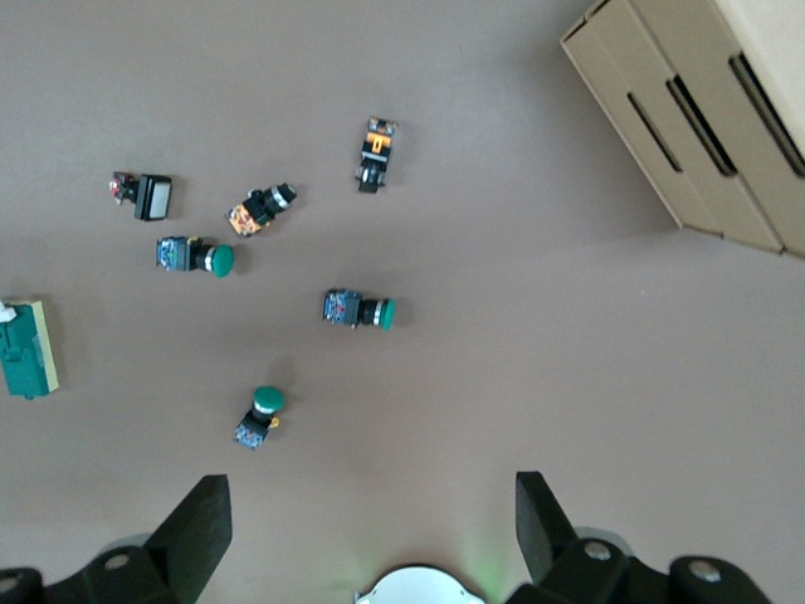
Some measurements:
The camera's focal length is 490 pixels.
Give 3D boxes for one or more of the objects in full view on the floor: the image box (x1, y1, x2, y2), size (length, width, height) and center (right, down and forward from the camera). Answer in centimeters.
- small toy figure: [356, 117, 399, 193], [7.6, 3.0, 3.3], [-2.8, -15.4, 51.7] cm
- small toy figure: [109, 171, 172, 221], [6.5, 4.6, 3.1], [-29.3, -12.0, 54.5] cm
- small toy figure: [156, 237, 234, 278], [8.0, 3.8, 3.1], [-23.6, -5.5, 56.0] cm
- small toy figure: [322, 289, 396, 331], [8.0, 3.8, 3.0], [-4.9, 0.6, 56.6] cm
- small toy figure: [235, 386, 284, 450], [7.9, 4.1, 3.1], [-17.6, 14.4, 61.5] cm

